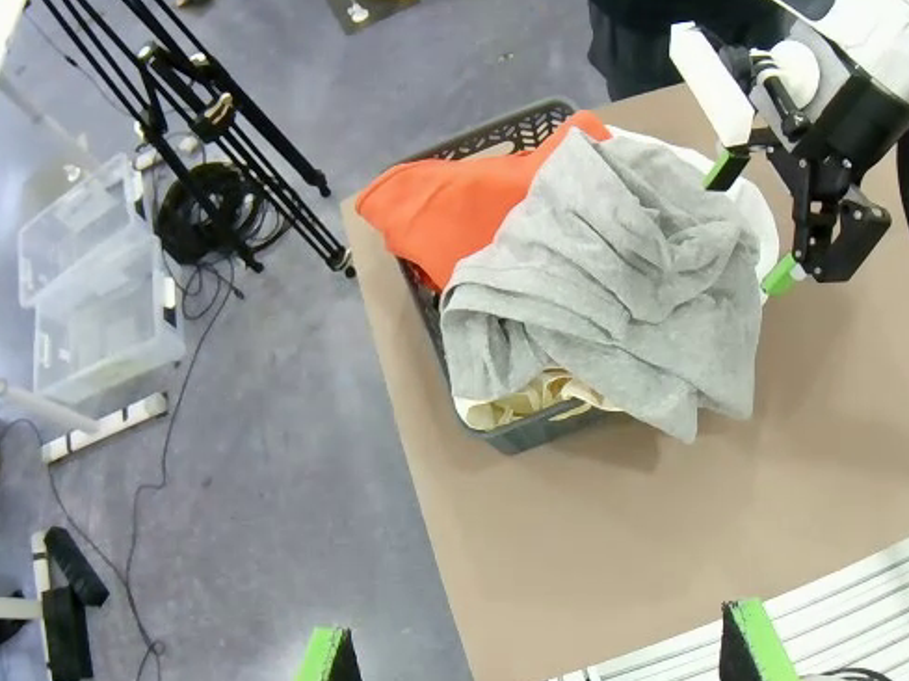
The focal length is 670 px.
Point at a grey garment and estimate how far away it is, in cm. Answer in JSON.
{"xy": [618, 283], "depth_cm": 47.5}
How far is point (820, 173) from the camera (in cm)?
35.7
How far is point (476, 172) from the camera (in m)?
0.546
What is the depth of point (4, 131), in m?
2.319
